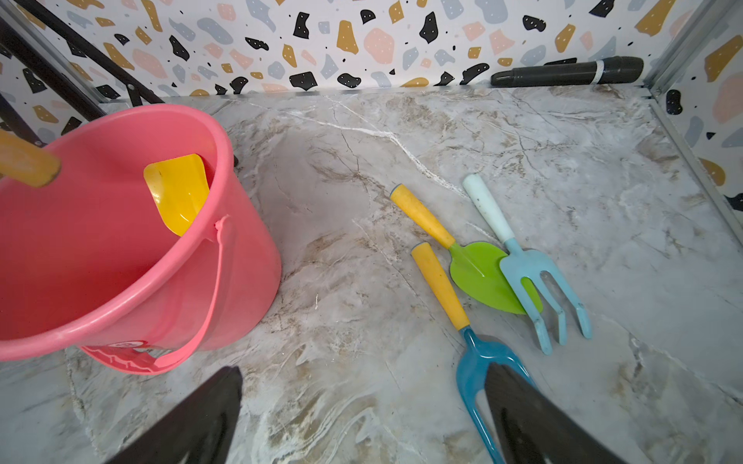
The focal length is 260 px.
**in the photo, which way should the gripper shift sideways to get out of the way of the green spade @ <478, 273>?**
Left.

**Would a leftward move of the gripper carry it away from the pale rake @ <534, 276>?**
Yes.

